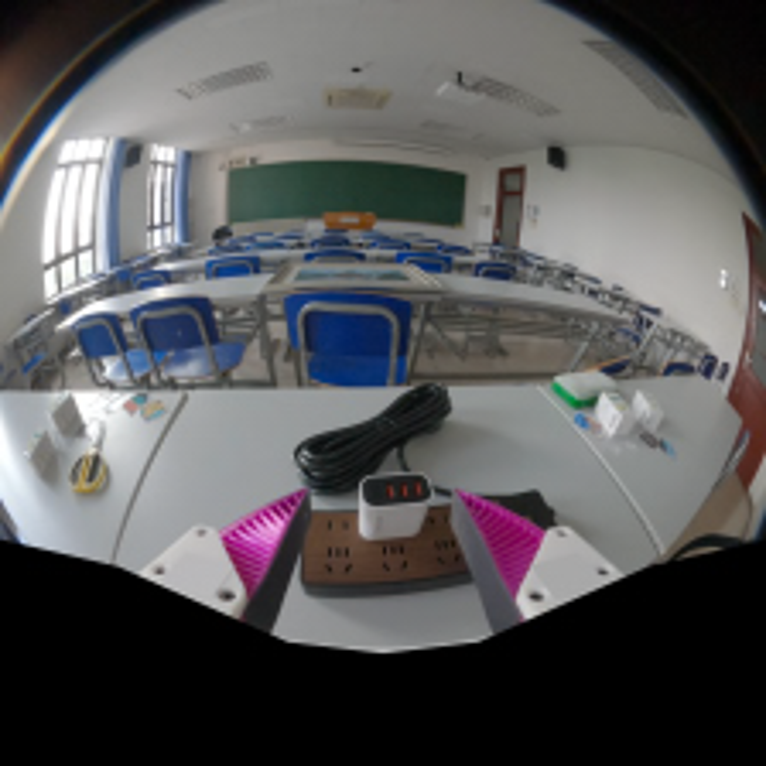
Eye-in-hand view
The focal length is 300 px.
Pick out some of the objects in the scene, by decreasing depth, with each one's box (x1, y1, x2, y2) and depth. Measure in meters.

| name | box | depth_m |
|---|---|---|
| green chalkboard | [229, 161, 465, 226] | 5.371 |
| blue curtain | [174, 150, 192, 243] | 4.346 |
| black speaker | [547, 147, 564, 171] | 3.131 |
| blue chair | [472, 260, 516, 280] | 1.861 |
| blue chair | [397, 253, 451, 274] | 1.838 |
| blue chair | [205, 253, 260, 280] | 1.647 |
| blue chair | [133, 270, 171, 291] | 1.422 |
| blue chair | [284, 294, 410, 386] | 0.893 |
| blue chair | [130, 298, 246, 386] | 0.862 |
| white box | [595, 393, 636, 438] | 0.376 |
| coiled black cable | [294, 383, 451, 492] | 0.276 |
| brown power strip | [301, 506, 472, 595] | 0.193 |

